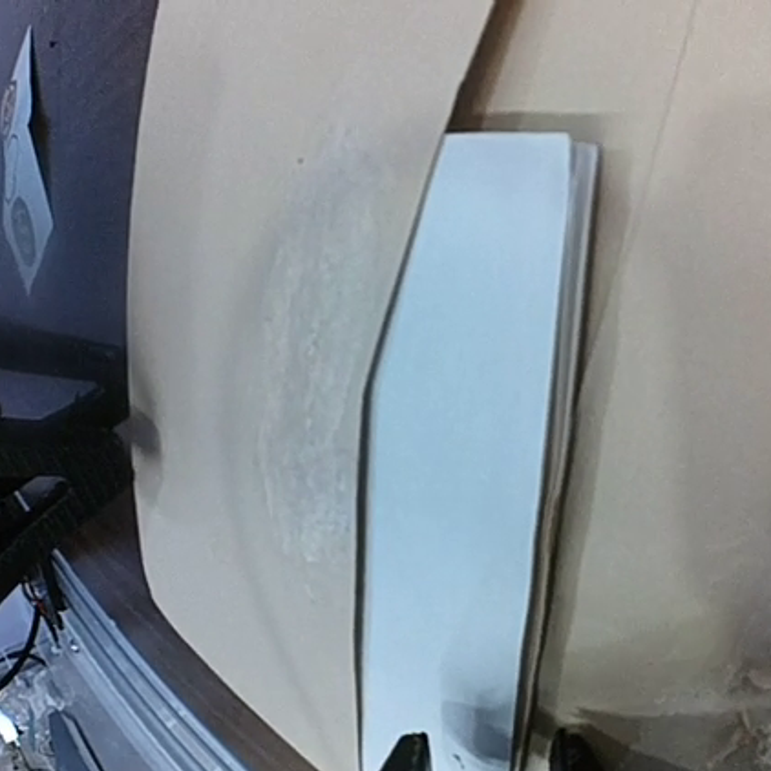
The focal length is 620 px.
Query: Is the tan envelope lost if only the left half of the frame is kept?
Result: No
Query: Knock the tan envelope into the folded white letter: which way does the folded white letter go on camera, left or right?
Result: Right
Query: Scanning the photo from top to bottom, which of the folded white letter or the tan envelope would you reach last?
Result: The folded white letter
